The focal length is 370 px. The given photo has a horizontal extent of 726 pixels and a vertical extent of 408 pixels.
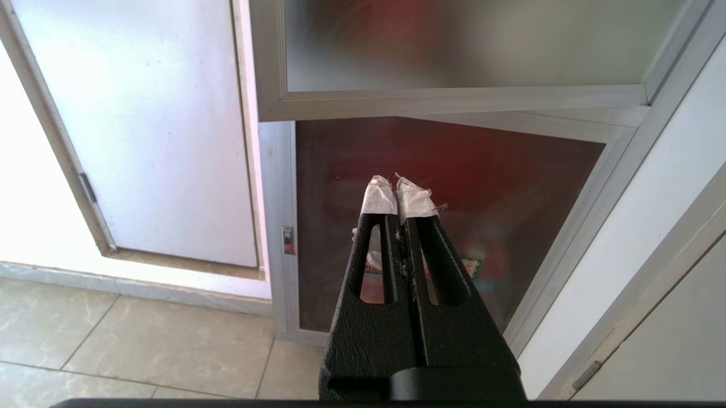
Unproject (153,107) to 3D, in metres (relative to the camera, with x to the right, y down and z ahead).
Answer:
(-0.530, -0.244, 0.912)

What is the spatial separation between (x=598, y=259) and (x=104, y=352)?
4.616 ft

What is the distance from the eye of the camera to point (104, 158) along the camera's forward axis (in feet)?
3.370

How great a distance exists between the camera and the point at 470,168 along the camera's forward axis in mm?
663

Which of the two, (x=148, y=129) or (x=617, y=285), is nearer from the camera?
(x=617, y=285)

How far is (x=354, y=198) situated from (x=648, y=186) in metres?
0.509

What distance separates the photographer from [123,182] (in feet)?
3.527

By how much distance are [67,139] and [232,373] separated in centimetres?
83.2

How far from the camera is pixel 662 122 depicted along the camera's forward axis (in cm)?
56.1

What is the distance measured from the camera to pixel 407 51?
401 mm

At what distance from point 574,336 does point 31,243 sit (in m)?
1.688

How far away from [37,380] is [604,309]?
1.494 m

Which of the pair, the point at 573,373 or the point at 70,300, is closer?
the point at 573,373

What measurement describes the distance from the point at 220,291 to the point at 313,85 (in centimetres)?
108.5

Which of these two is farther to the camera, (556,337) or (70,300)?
(70,300)

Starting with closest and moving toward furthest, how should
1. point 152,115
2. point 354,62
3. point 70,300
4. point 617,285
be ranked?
1. point 354,62
2. point 617,285
3. point 152,115
4. point 70,300

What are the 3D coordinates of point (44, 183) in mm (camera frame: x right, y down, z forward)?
(-953, -61, 1074)

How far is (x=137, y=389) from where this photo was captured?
1.054 metres

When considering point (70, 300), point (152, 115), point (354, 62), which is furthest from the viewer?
point (70, 300)

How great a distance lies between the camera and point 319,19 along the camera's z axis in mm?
354

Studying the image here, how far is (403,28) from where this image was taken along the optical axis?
383 millimetres

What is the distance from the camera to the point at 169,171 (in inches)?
40.44

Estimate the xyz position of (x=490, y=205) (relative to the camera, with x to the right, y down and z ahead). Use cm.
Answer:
(24.9, 0.3, 70.8)
